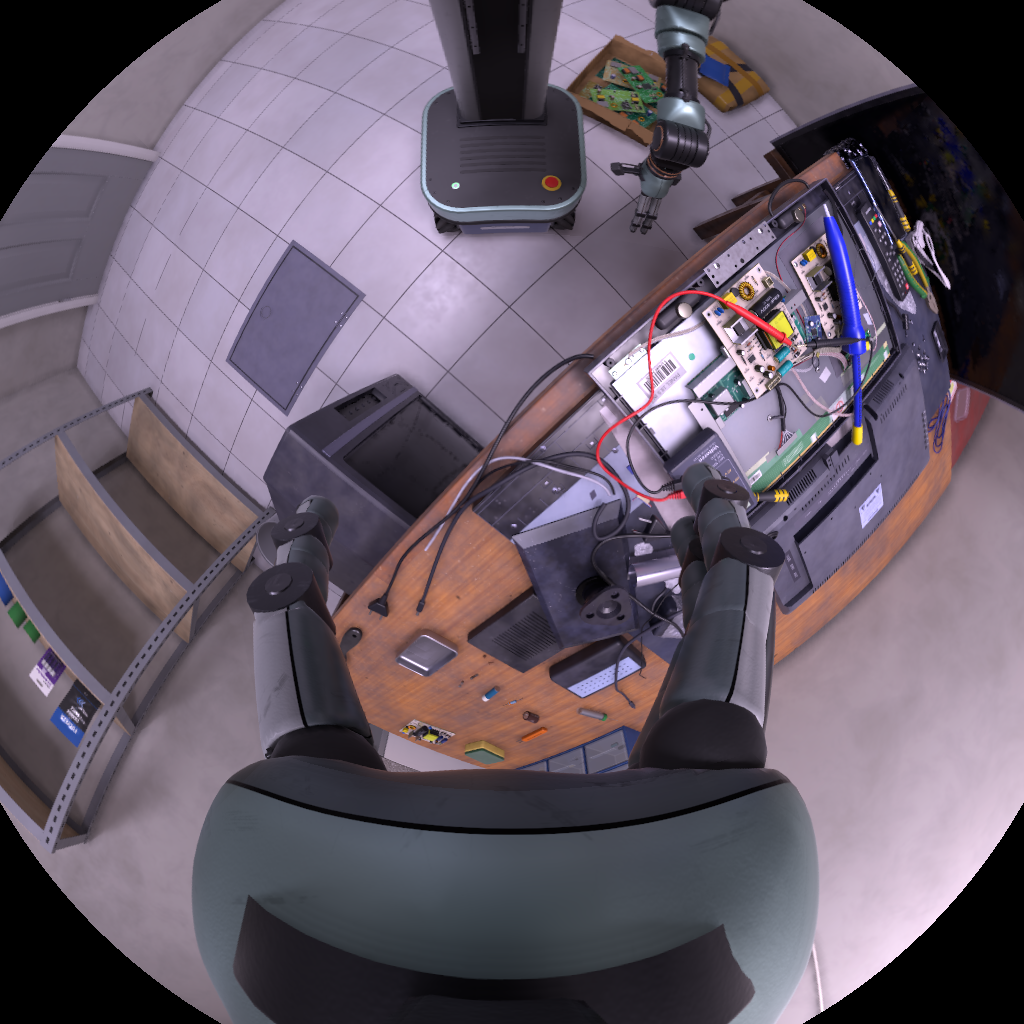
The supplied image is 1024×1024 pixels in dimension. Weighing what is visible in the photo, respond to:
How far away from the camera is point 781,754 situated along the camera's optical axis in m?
0.51

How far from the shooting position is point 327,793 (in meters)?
0.03

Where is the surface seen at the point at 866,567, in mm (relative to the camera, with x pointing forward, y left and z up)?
(524, -827, -129)

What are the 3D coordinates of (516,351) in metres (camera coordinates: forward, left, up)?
(1.057, -0.014, 0.513)

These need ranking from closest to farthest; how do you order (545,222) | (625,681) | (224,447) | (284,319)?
(625,681)
(545,222)
(284,319)
(224,447)

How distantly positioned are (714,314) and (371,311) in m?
1.07

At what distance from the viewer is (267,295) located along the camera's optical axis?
901mm

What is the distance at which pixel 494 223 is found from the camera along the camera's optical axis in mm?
736

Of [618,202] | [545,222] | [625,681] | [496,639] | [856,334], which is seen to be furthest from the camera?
[618,202]

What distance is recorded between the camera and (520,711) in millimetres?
693

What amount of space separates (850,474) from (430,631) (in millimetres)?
727

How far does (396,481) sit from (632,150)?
1291 mm

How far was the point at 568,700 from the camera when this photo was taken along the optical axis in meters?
0.67

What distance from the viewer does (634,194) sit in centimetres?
77.2

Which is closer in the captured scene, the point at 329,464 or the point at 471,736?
the point at 329,464

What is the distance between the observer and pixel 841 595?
1.841 feet

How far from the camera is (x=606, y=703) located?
686 mm

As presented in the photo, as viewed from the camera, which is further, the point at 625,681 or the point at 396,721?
the point at 396,721

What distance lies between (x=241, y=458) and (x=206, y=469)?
0.590ft

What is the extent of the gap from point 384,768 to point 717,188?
1.54 meters

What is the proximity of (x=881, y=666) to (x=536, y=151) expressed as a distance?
1.47 meters

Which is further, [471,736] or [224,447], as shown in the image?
[224,447]

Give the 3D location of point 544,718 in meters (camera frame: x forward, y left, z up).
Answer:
(0.712, -0.074, -0.470)
